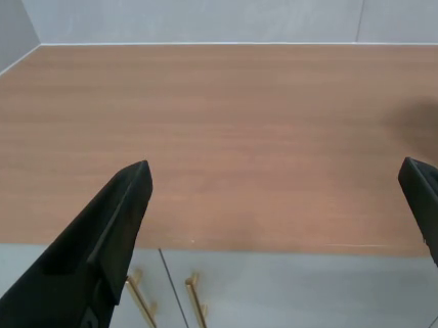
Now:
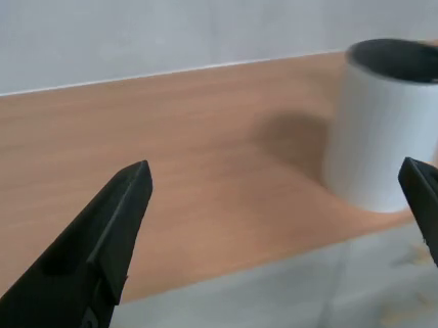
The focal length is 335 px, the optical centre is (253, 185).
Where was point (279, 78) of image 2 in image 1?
[431, 64]
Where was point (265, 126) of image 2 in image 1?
[403, 111]
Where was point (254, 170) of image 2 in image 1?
[380, 153]
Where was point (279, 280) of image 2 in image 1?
[379, 282]
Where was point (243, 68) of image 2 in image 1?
[389, 49]
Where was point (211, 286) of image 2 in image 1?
[302, 262]
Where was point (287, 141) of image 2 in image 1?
[426, 131]
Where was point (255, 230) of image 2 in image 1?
[367, 216]
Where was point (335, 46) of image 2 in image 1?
out of view
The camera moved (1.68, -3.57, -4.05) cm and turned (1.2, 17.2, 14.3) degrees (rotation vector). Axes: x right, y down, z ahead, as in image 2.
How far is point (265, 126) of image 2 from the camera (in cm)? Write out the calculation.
In image 1: (403, 111)
Lens distortion: small
Corrected for the turn = (403, 111) rotated by (-1.2, -17.2, -14.3) degrees = (275, 103)
Parallax in y = 103 − 126 = -23 px
Pixels from centre = 103 − 185 = -82 px
Depth = (focal length × move down − pixels from centre × move ahead) / parallax = (335 × (-3.57) − (-82) × (-4.05)) / (-23) = (-1195.95 − 332.1) / (-23) = -1528.05 / (-23) = 66.4 cm
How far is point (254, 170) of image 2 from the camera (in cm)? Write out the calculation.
In image 1: (380, 153)
Lens distortion: small
Corrected for the turn = (380, 153) rotated by (-1.2, -17.2, -14.3) degrees = (265, 145)
Parallax in y = 145 − 170 = -25 px
Pixels from centre = 145 − 185 = -40 px
Depth = (focal length × move down − pixels from centre × move ahead) / parallax = (335 × (-3.57) − (-40) × (-4.05)) / (-25) = (-1195.95 − 162) / (-25) = -1357.95 / (-25) = 54.3 cm
